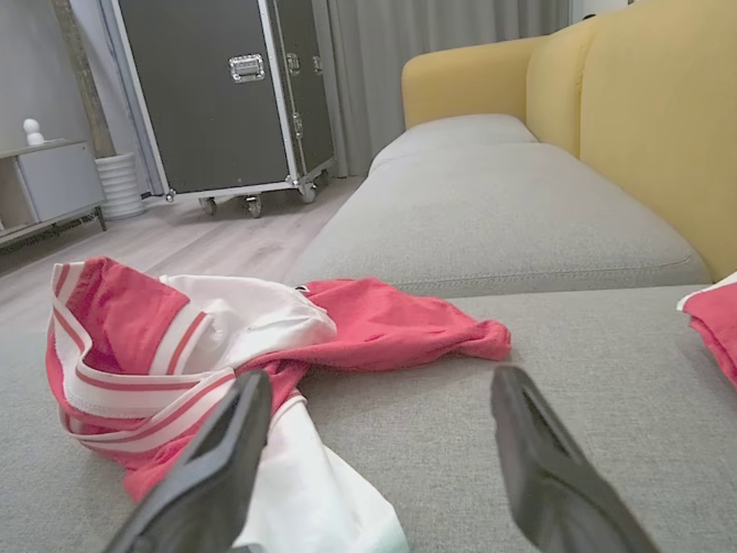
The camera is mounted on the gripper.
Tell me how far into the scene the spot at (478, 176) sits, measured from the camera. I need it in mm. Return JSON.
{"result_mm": 1089}
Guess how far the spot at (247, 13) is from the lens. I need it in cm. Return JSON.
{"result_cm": 261.7}
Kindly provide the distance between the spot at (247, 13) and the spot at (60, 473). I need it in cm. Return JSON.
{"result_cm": 268.2}
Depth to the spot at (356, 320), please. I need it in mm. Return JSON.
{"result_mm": 396}
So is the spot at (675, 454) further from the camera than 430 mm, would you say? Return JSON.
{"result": false}
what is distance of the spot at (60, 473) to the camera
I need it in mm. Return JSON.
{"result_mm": 301}
